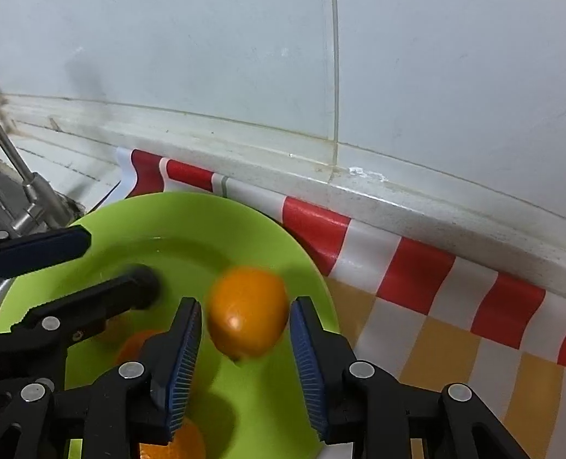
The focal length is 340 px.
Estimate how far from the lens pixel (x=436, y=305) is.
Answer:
~18 centimetres.
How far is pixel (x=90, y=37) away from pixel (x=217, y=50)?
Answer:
~12 centimetres.
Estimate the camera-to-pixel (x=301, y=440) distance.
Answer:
~13 centimetres.
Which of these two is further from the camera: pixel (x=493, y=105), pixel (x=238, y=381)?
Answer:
Pixel (x=238, y=381).
